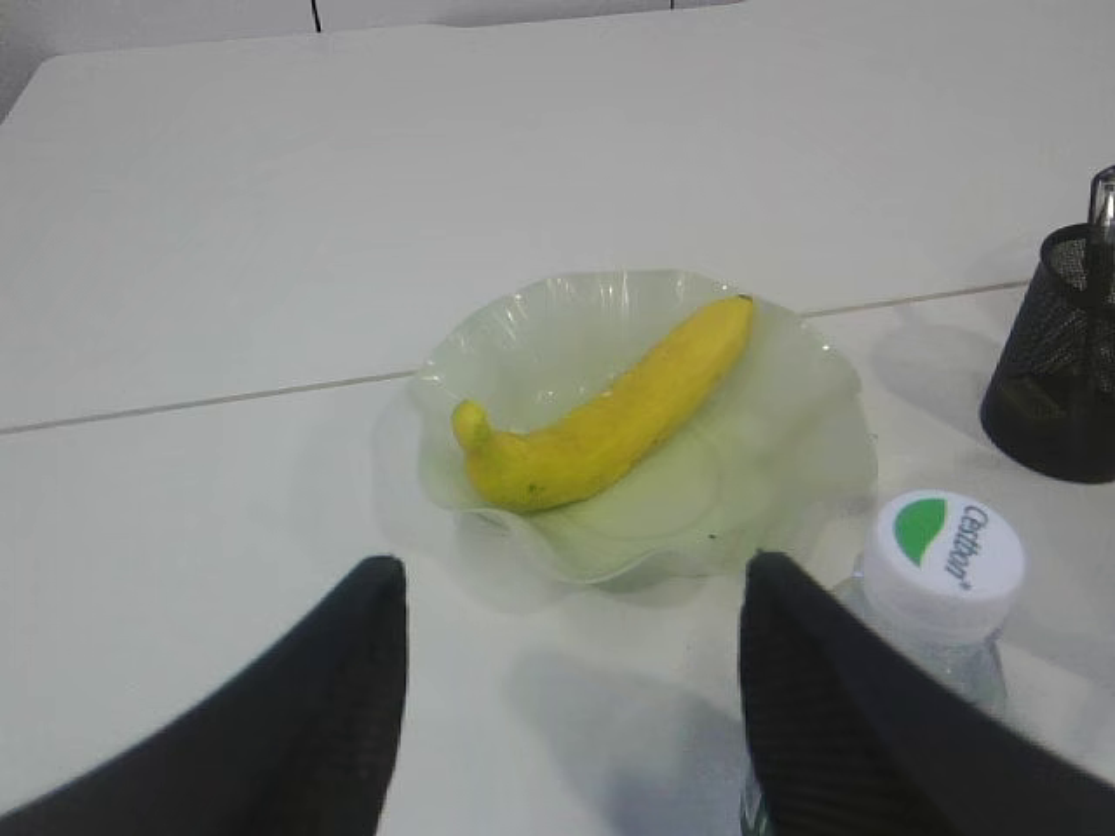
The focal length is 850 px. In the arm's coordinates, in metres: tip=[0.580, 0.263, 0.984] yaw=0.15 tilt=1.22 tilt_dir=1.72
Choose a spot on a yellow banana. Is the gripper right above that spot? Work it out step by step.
Yellow banana: pixel (610, 418)
Where the gripper would land: below the picture
Error right in the picture ≈ 0.023 m
Error up in the picture ≈ 0.242 m
Picture right, in the arm's axes = (cos(yaw), sin(yaw)) = (cos(0.15), sin(0.15)) = (0.989, 0.149)
Picture up, in the arm's axes = (-sin(yaw), cos(yaw)) = (-0.149, 0.989)
Move = error right × picture right + error up × picture up = 0.023 × (0.989, 0.149) + 0.242 × (-0.149, 0.989) = (-0.013, 0.243) m
Goal = tip + move = (0.580, 0.263) + (-0.013, 0.243) = (0.567, 0.506) m
Length of the move = √((-0.013)² + 0.243²) = 0.243 m
Lined up (within 0.02 m)? 0.243 ≥ 0.02, so no
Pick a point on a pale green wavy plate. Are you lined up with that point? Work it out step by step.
Pale green wavy plate: pixel (819, 436)
Where the gripper would land: below the picture
Error right in the picture ≈ 0.123 m
Error up in the picture ≈ 0.229 m
Picture right, in the arm's axes = (cos(yaw), sin(yaw)) = (cos(0.15), sin(0.15)) = (0.989, 0.149)
Picture up, in the arm's axes = (-sin(yaw), cos(yaw)) = (-0.149, 0.989)
Move = error right × picture right + error up × picture up = 0.123 × (0.989, 0.149) + 0.229 × (-0.149, 0.989) = (0.088, 0.245) m
Goal = tip + move = (0.580, 0.263) + (0.088, 0.245) = (0.668, 0.508) m
Length of the move = √(0.088² + 0.245²) = 0.260 m
Lined up (within 0.02 m)? 0.260 ≥ 0.02, so no
